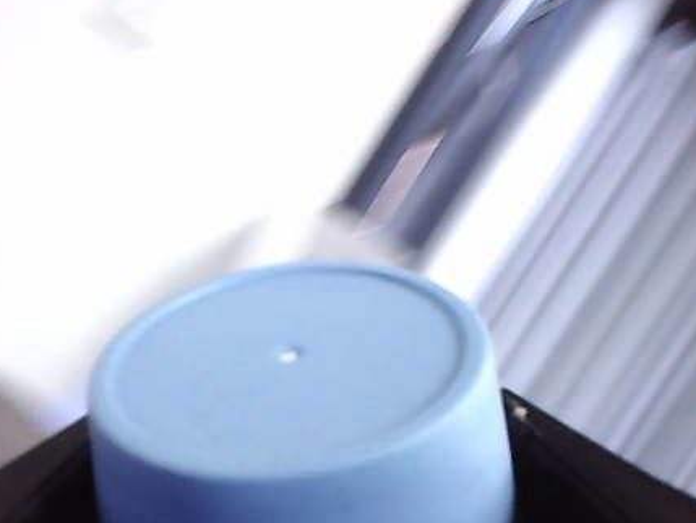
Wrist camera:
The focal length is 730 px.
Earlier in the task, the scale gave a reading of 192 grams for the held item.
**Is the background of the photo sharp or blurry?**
Blurry

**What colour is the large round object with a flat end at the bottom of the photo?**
Light blue

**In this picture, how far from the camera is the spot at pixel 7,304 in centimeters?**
84cm.

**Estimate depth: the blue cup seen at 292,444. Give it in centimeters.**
Estimated at 9cm.

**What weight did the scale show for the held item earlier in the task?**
192 grams

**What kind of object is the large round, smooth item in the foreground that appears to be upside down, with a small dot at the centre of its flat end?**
Cup

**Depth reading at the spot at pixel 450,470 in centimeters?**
The spot at pixel 450,470 sits about 9cm away.

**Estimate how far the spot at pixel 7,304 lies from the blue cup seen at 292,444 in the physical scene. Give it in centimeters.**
Somewhere around 85cm.

